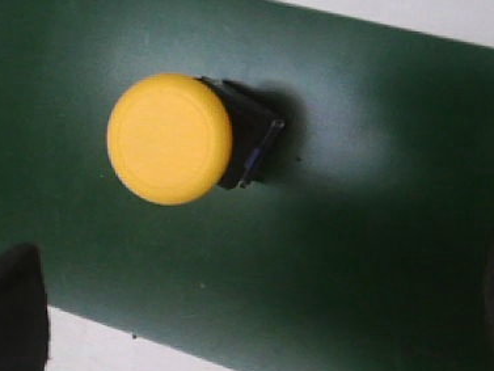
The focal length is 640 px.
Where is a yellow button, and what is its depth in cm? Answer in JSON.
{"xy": [169, 129], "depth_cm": 18.3}
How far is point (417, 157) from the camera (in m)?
0.243
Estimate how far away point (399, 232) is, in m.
0.244
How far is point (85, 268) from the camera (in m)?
0.276
